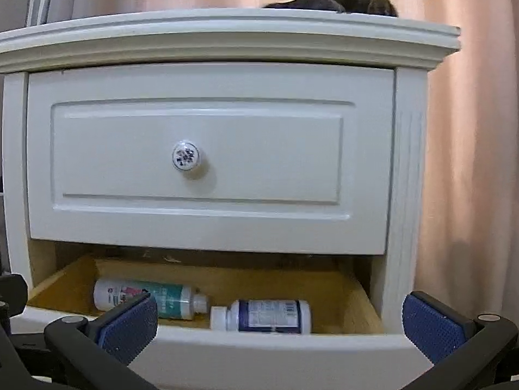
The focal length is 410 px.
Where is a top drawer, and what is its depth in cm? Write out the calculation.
Location: (292, 144)
Endpoints: (206, 249), (211, 63)
Apparent size = √((211 - 206)² + (249 - 63)²) = 186 px
Actual size ≈ 18.7 cm
Depth = focal length · actual size / apparent size = 410 · 18.7 / 186 = 41.2 cm
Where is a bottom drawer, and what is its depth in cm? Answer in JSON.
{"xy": [347, 360], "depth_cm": 23.5}
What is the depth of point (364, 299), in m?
0.43
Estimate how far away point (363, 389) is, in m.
0.24
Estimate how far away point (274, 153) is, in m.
0.39
